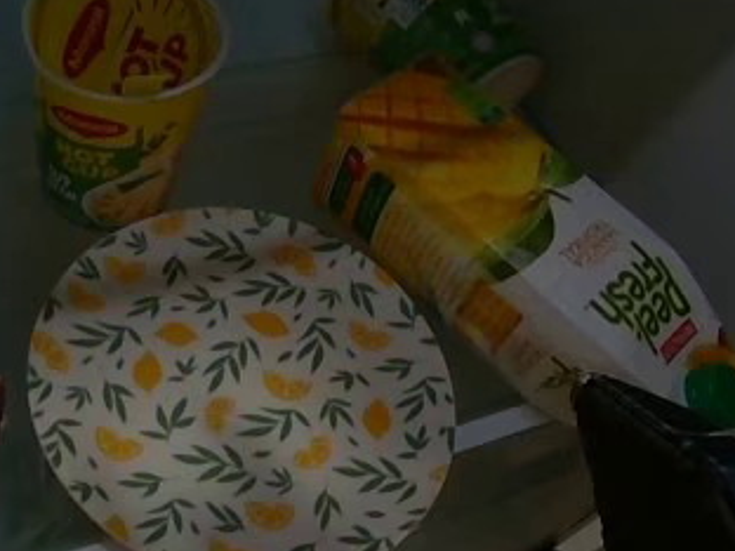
(1) Under 20 cm from the camera, the spot at pixel 566,250?
Solution: No
(2) What's the distance to the spot at pixel 674,528 from the camera position? In cm, please.
Solution: 8.9 cm
(3) is the mango juice carton at 524,257 further away than 50 cm from cam
Solution: No
(4) What is the distance between the camera and the spot at pixel 156,401? In cm, please.
Solution: 31.4 cm
(5) What's the distance to the spot at pixel 540,321 from the camera position? In cm, please.
Solution: 33.2 cm
